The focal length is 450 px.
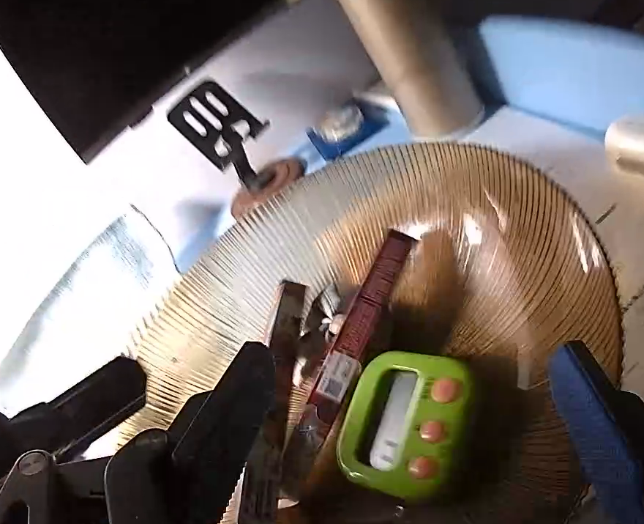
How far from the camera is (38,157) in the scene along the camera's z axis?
40.7 cm

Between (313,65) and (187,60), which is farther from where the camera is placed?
(313,65)

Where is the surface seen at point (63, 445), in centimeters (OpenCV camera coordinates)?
(-9.7, 6.7, 13.5)

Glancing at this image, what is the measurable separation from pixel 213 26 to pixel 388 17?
14.4 cm

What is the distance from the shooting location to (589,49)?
224 millimetres

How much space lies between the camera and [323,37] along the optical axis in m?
0.461

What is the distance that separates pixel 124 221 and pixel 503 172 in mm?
380

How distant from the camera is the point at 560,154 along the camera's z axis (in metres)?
0.280

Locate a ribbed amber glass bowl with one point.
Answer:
[522,223]

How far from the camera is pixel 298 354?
26.5 centimetres

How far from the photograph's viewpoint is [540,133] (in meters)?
0.304

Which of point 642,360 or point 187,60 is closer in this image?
point 642,360

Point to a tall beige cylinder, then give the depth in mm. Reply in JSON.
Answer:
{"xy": [406, 48], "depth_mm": 307}

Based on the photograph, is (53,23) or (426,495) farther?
(53,23)

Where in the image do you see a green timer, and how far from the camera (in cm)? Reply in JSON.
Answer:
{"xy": [406, 425], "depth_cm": 20.0}

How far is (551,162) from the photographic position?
282 millimetres

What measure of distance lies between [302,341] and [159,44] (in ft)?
0.836

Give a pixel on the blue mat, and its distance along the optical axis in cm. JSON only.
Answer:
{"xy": [623, 78], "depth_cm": 21.5}

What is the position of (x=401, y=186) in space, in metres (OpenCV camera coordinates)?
(0.047, -0.045, 0.261)

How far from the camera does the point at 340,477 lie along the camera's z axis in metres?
0.219

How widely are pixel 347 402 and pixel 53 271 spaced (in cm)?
40.9
